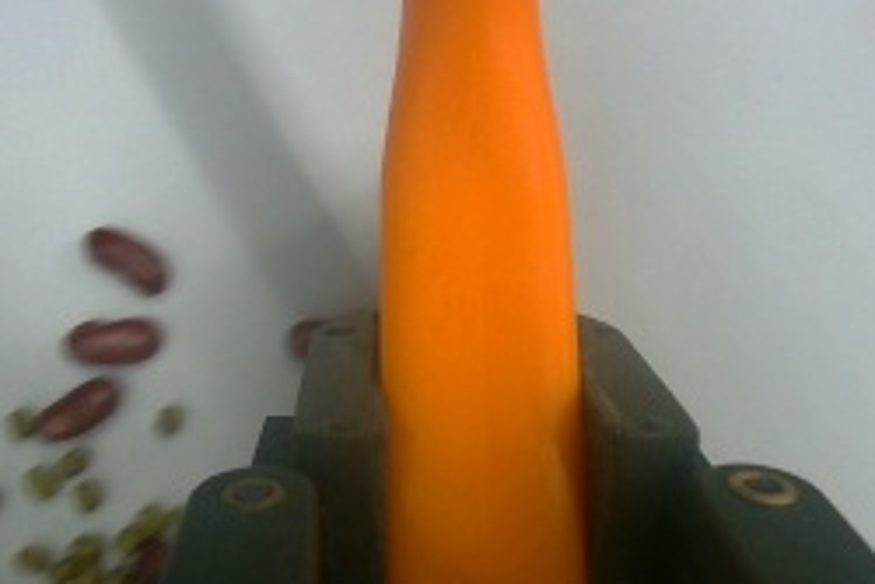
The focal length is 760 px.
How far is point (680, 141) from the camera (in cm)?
17.2
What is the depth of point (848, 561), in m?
0.063
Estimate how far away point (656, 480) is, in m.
0.076
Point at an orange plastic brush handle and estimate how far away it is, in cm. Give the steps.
Position in the image: (481, 379)
Opposite edges: (383, 385), (575, 383)
Size in the image = sqrt((575 - 383)^2 + (385 - 383)^2) = 192 px
True size ≈ 2.1 cm
Depth = focal length * true size / size in the image = 760 * 2.1 / 192 = 8.3 cm
